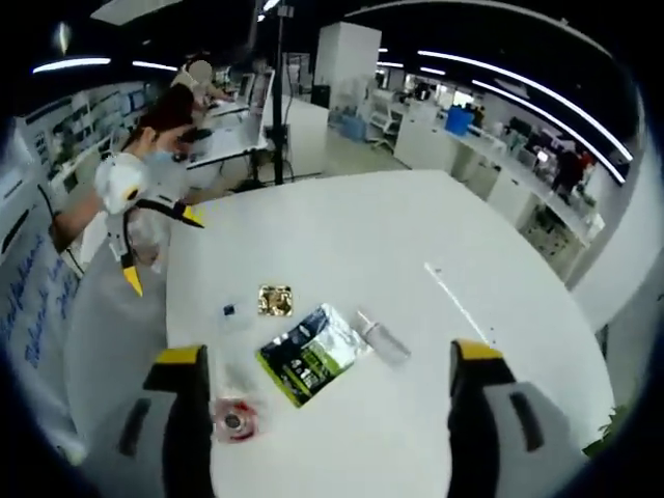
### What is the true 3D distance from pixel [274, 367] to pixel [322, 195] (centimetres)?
51 centimetres.

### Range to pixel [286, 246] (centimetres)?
49 centimetres.

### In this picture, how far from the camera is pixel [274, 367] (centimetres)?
30 centimetres.

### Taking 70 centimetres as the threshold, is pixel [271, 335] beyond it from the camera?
No.

